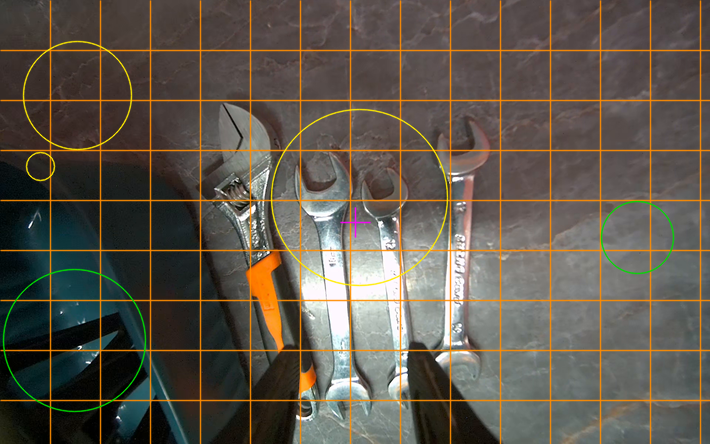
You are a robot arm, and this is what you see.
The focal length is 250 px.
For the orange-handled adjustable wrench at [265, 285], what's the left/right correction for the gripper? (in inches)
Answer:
Left 2.1 in
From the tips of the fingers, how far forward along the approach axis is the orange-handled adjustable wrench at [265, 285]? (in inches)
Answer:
2.3 in
